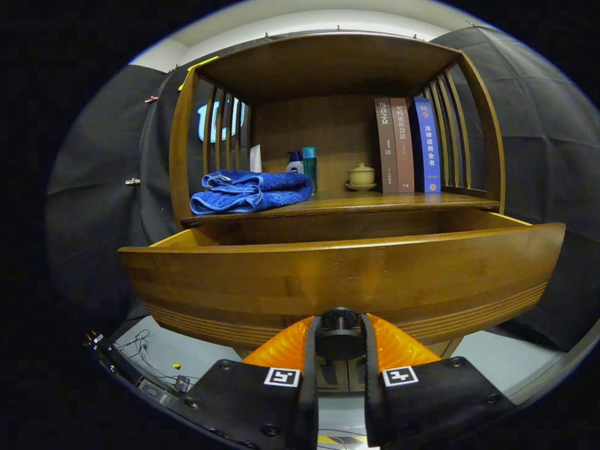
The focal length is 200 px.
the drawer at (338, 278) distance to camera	13.2 centimetres
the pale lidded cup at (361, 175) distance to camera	46.8 centimetres
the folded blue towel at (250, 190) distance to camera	29.1 centimetres
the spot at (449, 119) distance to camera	29.9 centimetres
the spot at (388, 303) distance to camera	12.9 centimetres
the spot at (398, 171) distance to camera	38.9 centimetres
